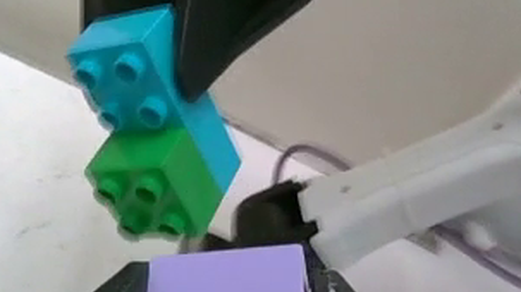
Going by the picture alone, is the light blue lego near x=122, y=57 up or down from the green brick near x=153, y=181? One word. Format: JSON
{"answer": "up"}
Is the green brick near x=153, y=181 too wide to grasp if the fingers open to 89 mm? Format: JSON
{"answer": false}
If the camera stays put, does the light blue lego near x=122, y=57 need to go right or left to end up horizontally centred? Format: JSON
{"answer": "right"}
